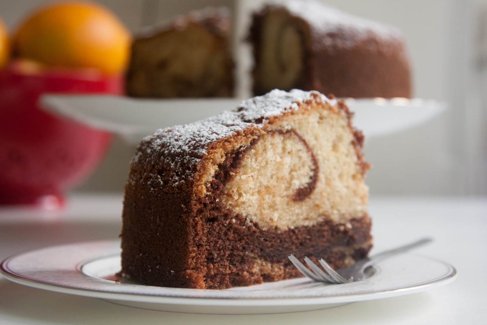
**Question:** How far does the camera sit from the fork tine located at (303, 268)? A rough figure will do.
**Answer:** It's roughly 35 cm from the lens.

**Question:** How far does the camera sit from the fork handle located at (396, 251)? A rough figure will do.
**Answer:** It's roughly 39 cm from the lens.

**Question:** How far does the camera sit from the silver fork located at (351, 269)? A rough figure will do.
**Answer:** It's roughly 37 cm from the lens.

